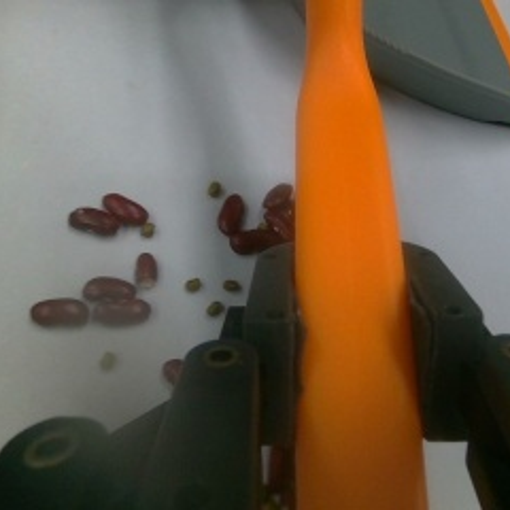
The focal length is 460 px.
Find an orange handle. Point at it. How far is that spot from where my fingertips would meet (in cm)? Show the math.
Where the fingertips would meet: pixel (337, 281), depth ≈ 11.2 cm
Orange handle: pixel (360, 451), depth ≈ 7.3 cm
Ahead = object depth - fingertip depth = 7.3 - 11.2 = -3.9 cm
Right of the fingertips ≈ 0.1 cm
Down from the fingertips ≈ 2.5 cm
Straight-line distance = √(ahead² + right² + down²) = √((-3.9)² + 0.1² + 2.5²) = 4.6 cm
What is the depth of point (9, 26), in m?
0.183
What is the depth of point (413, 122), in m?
0.215
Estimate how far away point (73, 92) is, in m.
0.176
